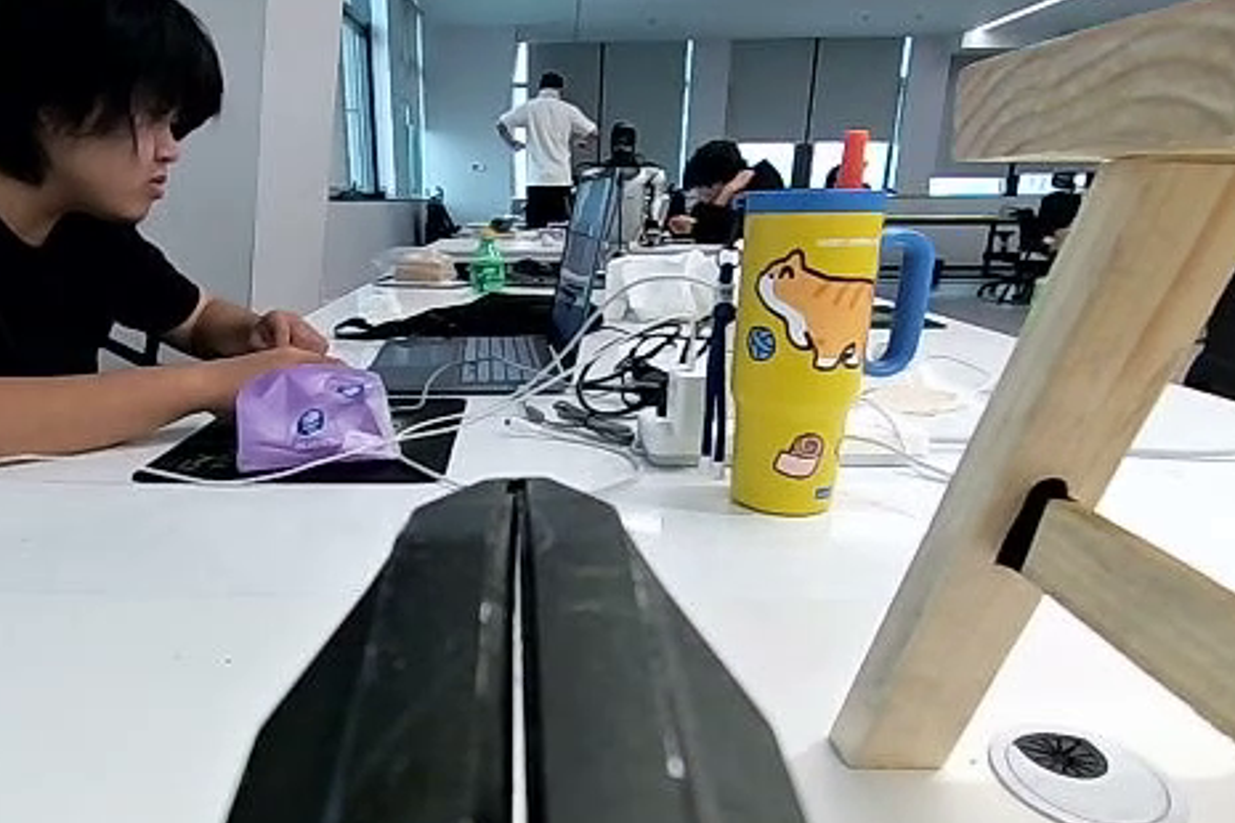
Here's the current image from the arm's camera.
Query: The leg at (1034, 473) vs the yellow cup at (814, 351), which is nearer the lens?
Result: That's the leg.
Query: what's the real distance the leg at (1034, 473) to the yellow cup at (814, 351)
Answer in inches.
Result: They're about 11.6 inches apart.
